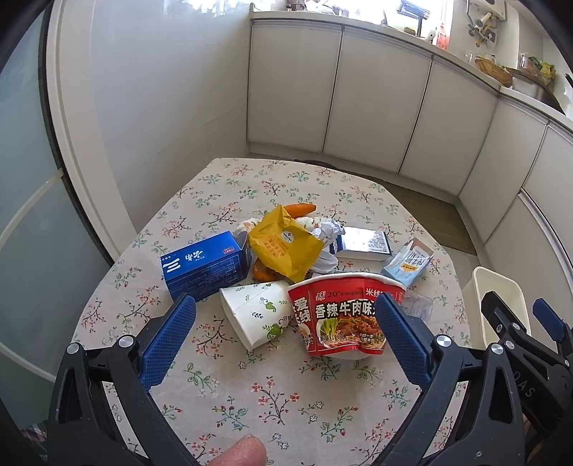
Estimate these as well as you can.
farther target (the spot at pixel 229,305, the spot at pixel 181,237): the spot at pixel 181,237
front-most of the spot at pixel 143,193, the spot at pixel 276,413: the spot at pixel 276,413
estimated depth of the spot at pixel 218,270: 26.7cm
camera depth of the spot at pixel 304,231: 28.5cm
